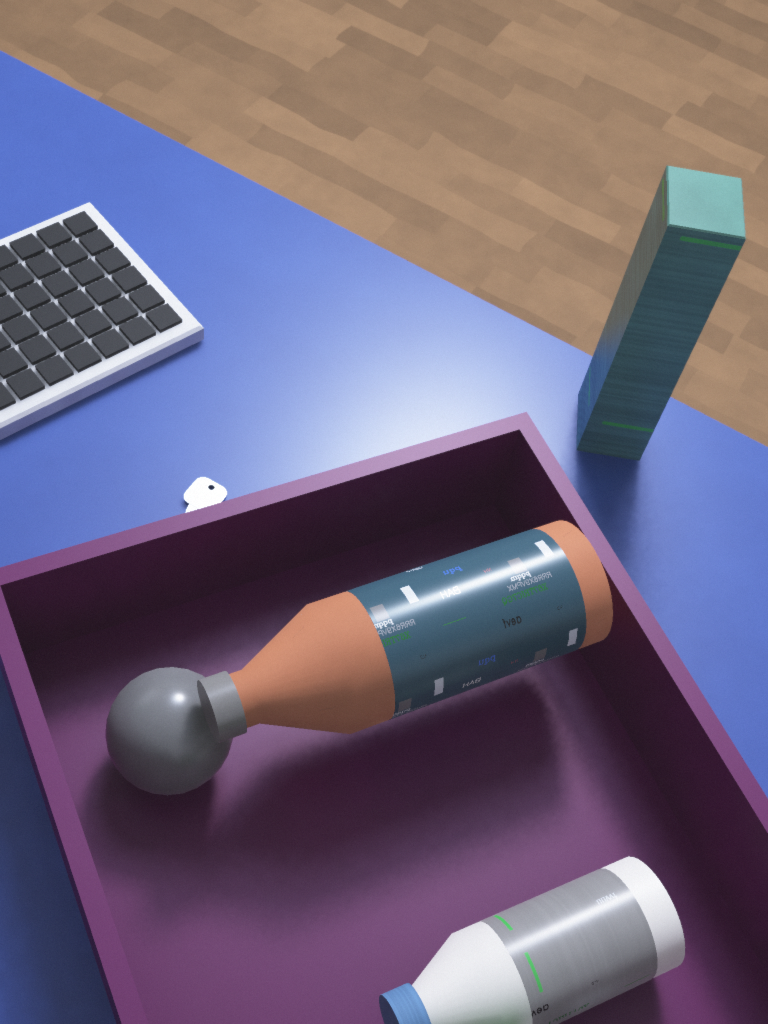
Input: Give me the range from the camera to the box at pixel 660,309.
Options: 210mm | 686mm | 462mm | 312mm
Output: 686mm
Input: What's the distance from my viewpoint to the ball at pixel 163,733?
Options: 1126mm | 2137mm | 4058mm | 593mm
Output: 593mm
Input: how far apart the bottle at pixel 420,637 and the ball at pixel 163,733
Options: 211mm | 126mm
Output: 126mm
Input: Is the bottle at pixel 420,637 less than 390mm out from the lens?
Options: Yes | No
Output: No
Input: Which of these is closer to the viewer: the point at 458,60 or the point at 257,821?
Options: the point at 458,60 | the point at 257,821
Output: the point at 257,821
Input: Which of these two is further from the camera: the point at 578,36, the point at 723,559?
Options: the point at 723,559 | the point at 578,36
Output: the point at 578,36
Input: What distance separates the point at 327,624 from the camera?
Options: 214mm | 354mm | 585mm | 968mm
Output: 585mm
